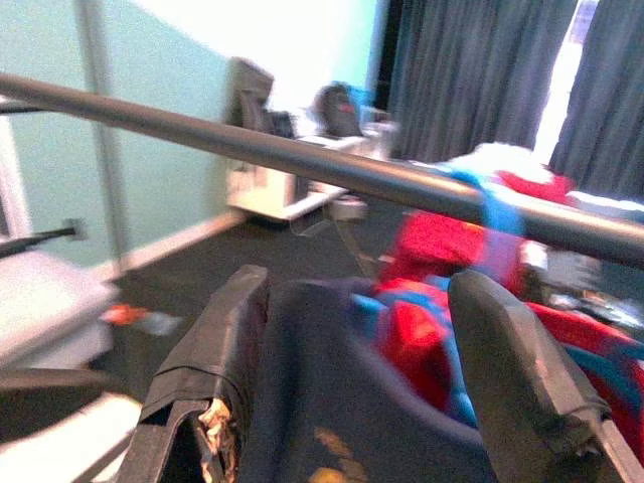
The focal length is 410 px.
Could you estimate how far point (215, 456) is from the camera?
0.203ft

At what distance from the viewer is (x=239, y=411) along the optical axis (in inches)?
2.66

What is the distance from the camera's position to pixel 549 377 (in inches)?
2.58

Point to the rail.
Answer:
(301, 157)

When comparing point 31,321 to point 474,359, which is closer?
point 474,359

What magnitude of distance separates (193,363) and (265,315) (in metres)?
0.024

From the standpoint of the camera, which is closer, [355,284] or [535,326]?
[535,326]

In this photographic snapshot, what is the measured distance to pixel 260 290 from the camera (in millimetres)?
92

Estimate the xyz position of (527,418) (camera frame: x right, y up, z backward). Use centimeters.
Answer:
(3.3, -3.0, -6.6)

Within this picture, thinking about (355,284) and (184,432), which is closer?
(184,432)

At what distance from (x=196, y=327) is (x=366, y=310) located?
14.0 centimetres

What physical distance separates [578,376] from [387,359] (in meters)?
0.129

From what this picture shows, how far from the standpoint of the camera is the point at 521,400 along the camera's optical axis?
2.68 inches

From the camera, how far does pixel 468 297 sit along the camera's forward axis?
0.297 feet

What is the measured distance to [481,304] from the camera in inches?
3.33

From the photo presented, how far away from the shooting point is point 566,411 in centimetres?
6.2

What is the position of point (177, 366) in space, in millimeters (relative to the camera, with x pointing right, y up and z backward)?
(-25, -22, -68)
